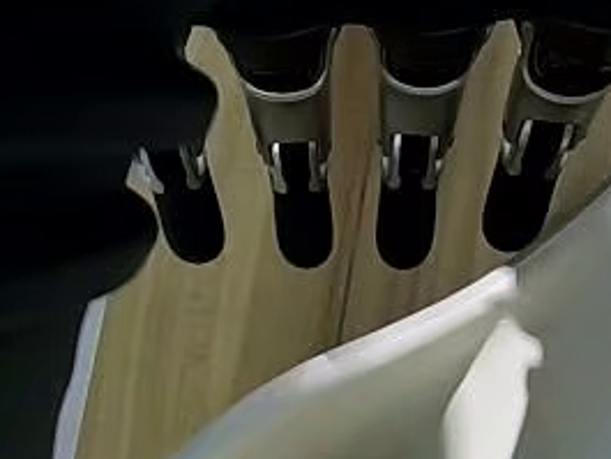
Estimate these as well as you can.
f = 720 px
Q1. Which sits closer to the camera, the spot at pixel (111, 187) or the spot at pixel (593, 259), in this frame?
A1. the spot at pixel (111, 187)

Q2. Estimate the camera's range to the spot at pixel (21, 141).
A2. ~56 mm

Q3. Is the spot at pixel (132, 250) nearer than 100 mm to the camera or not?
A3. yes

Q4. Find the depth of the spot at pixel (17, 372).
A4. ~62 mm

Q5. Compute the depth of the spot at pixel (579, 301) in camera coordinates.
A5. ~152 mm

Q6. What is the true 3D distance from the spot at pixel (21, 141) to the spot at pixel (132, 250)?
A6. ~13 mm

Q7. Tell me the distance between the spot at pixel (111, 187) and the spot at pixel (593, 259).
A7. ~117 mm

